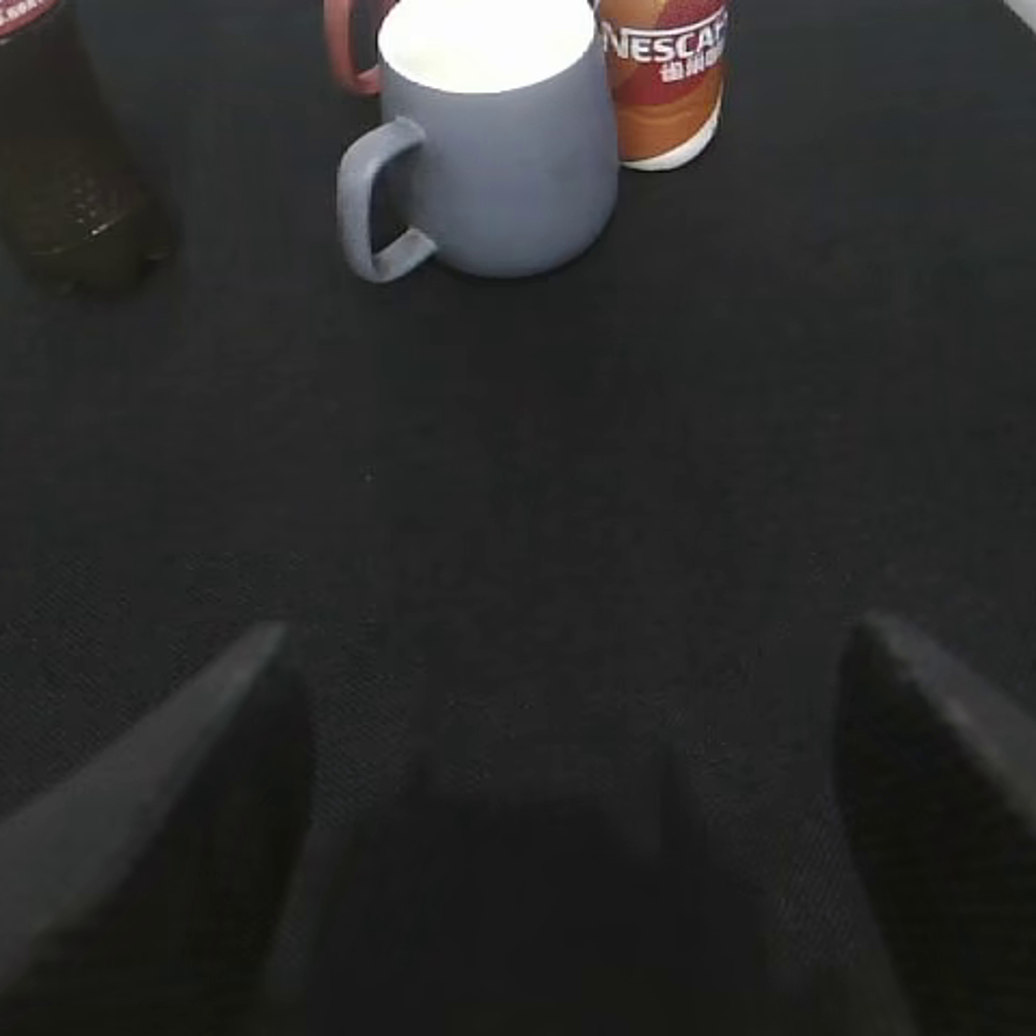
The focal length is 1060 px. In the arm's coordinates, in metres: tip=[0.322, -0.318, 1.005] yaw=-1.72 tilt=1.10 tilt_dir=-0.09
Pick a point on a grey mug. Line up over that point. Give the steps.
Grey mug: pixel (486, 141)
Where the gripper would land: (635, 967)
Error right in the picture ≈ -0.028 m
Error up in the picture ≈ 0.199 m
Picture right, in the arm's axes = (cos(yaw), sin(yaw)) = (cos(-1.72), sin(-1.72)) = (-0.149, -0.989)
Picture up, in the arm's axes = (-sin(yaw), cos(yaw)) = (0.989, -0.149)
Move = error right × picture right + error up × picture up = -0.028 × (-0.149, -0.989) + 0.199 × (0.989, -0.149) = (0.201, -0.002) m
Goal = tip + move = (0.322, -0.318) + (0.201, -0.002) = (0.523, -0.320) m
Length of the move = √(0.201² + (-0.002)²) = 0.201 m
Lined up before the move (within 0.02 m)? 0.201 ≥ 0.02, so no
